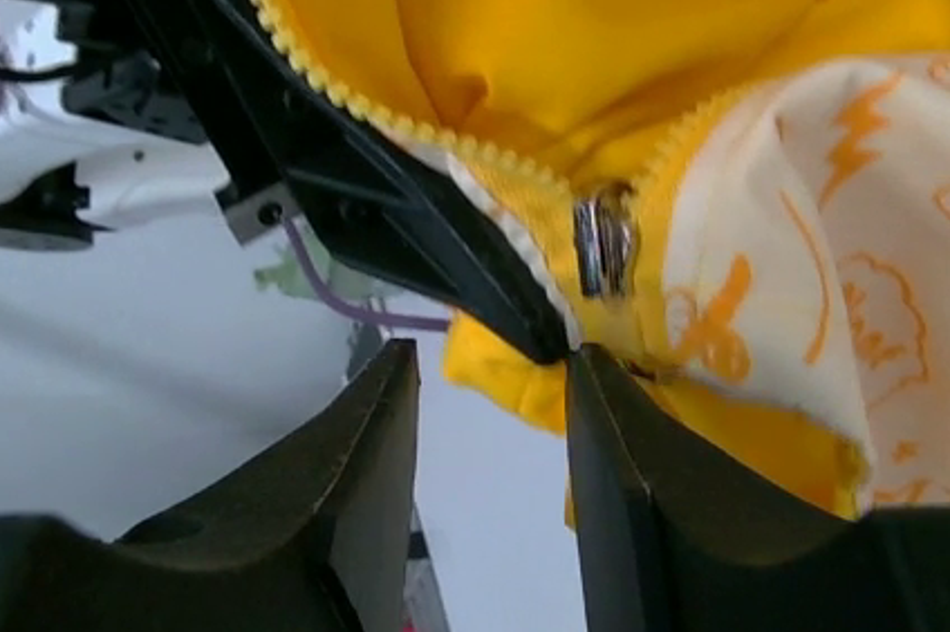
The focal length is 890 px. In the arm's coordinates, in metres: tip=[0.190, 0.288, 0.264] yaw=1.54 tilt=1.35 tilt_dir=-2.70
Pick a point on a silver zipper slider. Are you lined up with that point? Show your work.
Silver zipper slider: at (606, 240)
Going straight down, the gripper lands at: (534, 355)
Gap right in the picture: about 0.018 m
Gap up in the picture: about 0.017 m
Picture right, in the arm's axes = (cos(yaw), sin(yaw)) = (cos(1.54), sin(1.54)) = (0.031, 1.000)
Picture up, in the arm's axes = (-sin(yaw), cos(yaw)) = (-1.000, 0.031)
Move = gap right * picture right + gap up * picture up = 0.018 * (0.031, 1.000) + 0.017 * (-1.000, 0.031) = (-0.016, 0.019) m
Target = tip + move = (0.190, 0.288) + (-0.016, 0.019) = (0.174, 0.307) m
Distance to move = sqrt((-0.016)^2 + 0.019^2) = 0.025 m
Lined up (within 0.02 m)? 0.025 >= 0.02, so no
